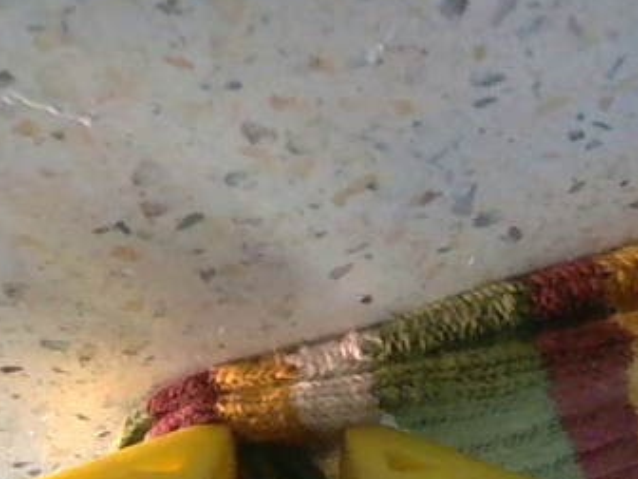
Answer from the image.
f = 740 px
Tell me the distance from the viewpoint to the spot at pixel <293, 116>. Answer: 6.4 cm
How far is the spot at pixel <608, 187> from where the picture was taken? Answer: 7.9 cm
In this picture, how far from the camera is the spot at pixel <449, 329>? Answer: 8.9 cm
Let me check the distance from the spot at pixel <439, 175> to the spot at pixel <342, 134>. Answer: 1.2 cm
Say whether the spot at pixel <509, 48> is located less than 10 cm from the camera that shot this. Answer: yes
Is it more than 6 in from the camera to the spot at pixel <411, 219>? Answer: no
